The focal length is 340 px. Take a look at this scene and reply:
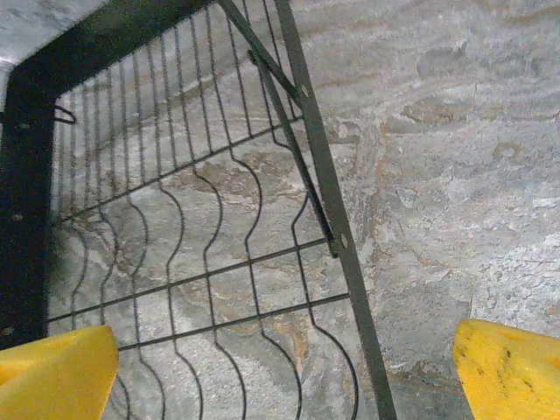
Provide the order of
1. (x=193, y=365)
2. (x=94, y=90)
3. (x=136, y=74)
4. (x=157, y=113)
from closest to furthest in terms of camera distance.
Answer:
(x=193, y=365), (x=157, y=113), (x=136, y=74), (x=94, y=90)

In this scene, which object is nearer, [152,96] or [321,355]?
[321,355]

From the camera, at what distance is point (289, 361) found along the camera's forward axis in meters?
0.231

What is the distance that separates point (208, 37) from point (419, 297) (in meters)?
0.292

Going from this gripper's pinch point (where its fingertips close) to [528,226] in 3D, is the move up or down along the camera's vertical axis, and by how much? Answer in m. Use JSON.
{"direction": "up", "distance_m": 0.026}

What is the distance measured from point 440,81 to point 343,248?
0.466 ft

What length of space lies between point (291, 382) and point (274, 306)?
0.167ft

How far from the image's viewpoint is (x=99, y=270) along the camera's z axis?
0.324 metres

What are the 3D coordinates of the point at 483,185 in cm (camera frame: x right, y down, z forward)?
(12.3, -1.5, 20.6)

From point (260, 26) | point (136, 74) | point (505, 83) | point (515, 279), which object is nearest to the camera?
point (515, 279)

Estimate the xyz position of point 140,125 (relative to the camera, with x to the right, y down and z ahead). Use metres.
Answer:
(-0.142, -0.086, 0.344)

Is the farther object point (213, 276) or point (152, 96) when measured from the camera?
point (152, 96)

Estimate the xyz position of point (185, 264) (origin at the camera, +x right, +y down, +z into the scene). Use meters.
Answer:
(-0.080, 0.045, 0.284)

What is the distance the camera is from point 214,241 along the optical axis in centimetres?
27.7

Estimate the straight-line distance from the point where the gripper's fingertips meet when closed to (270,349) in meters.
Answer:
0.158

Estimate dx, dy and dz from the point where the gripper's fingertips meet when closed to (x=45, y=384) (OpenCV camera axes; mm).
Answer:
(-48, -1, -26)

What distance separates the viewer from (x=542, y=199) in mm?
192

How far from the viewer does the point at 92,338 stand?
0.273 feet

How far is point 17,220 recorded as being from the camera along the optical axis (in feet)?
1.001

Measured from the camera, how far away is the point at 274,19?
11.87 inches

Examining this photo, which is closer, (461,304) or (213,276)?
(461,304)

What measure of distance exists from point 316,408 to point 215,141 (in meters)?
0.219

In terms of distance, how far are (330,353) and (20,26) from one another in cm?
48.8

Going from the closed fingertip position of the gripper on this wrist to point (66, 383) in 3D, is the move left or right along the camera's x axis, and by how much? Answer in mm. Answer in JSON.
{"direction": "left", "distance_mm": 48}

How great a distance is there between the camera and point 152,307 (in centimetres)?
28.9

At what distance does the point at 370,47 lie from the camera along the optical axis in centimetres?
25.7

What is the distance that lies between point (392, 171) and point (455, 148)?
0.134ft
